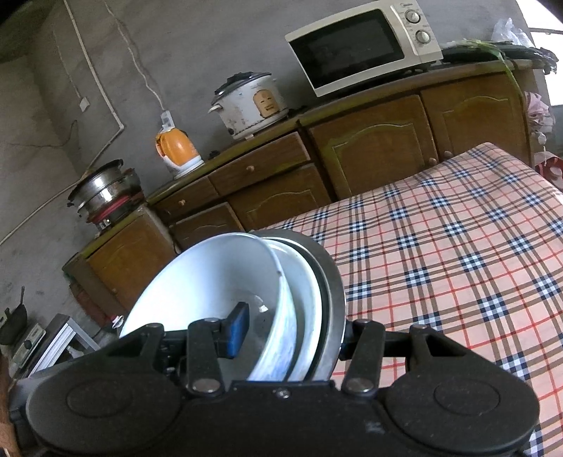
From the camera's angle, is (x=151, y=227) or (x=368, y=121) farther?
(x=151, y=227)

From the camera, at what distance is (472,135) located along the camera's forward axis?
1.983ft

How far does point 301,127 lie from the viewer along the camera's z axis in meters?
0.761

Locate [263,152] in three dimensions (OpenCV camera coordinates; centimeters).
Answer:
(-6.4, -30.6, 81.6)

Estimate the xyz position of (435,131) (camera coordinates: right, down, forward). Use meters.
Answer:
(0.465, -0.348, 0.643)

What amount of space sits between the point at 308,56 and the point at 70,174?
2150 millimetres

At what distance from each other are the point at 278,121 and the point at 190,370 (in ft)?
3.358

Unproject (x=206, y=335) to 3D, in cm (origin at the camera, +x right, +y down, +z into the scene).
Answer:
(-2.6, 3.0, 8.3)

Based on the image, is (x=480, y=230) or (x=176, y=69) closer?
(x=480, y=230)

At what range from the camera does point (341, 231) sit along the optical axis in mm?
597

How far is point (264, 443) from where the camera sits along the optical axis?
0.040 m

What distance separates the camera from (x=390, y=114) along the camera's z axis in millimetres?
658

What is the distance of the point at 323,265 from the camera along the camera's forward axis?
4.92 inches

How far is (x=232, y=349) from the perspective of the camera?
0.098 meters

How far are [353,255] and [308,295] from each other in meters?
0.419

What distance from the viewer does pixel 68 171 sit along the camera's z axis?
163.1 cm

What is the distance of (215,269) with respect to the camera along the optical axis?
165 mm

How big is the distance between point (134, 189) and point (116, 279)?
628 millimetres

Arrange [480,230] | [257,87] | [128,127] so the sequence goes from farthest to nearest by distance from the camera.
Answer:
[128,127]
[257,87]
[480,230]

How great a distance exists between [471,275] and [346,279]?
22.5cm

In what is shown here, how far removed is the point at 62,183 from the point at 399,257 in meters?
2.424

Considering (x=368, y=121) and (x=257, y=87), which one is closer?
(x=368, y=121)

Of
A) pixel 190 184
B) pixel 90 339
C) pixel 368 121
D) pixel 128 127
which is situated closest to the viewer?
pixel 368 121
